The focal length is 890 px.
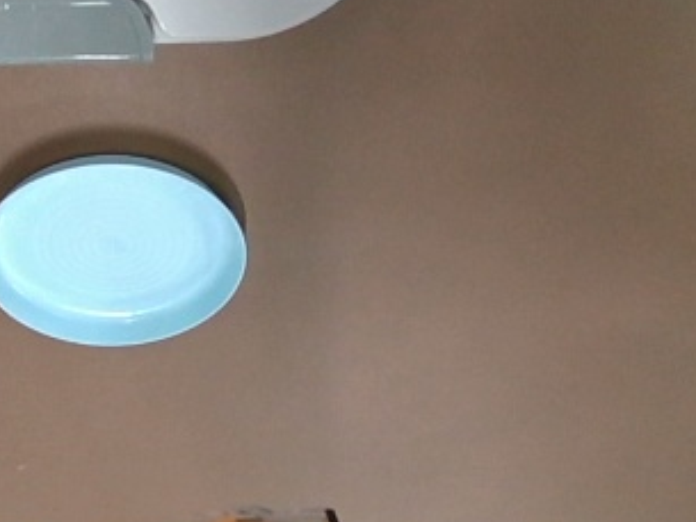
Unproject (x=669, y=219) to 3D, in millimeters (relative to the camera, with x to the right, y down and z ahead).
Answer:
(241, -30, 720)

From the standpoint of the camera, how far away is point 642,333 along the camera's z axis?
2.749 ft

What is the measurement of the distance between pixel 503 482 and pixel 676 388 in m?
0.217

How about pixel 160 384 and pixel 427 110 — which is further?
pixel 160 384

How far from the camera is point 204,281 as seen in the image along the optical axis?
0.658m

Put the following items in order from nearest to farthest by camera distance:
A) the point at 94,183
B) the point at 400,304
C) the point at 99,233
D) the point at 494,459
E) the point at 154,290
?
the point at 94,183 < the point at 99,233 < the point at 154,290 < the point at 400,304 < the point at 494,459

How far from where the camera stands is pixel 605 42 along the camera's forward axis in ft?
1.881

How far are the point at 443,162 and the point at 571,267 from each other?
17.9cm

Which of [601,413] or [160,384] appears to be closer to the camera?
[160,384]

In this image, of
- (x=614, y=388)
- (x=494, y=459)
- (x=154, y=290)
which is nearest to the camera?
(x=154, y=290)

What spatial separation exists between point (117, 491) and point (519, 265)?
0.478 metres

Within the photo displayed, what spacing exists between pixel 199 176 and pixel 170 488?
45.7cm

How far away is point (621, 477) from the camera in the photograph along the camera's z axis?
1073 millimetres

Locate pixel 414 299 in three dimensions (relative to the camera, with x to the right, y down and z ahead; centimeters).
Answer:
(5.1, 3.2, 73.8)

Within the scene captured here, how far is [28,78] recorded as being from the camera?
0.505 m

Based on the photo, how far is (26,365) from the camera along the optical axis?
2.337 feet

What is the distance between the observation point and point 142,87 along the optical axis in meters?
0.526

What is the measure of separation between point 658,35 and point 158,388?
476 mm

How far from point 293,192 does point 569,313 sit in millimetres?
298

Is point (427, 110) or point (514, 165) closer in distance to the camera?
point (427, 110)

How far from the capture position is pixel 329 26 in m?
0.523

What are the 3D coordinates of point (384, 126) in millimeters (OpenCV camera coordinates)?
(22, -87, 590)

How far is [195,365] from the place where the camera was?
2.475 ft
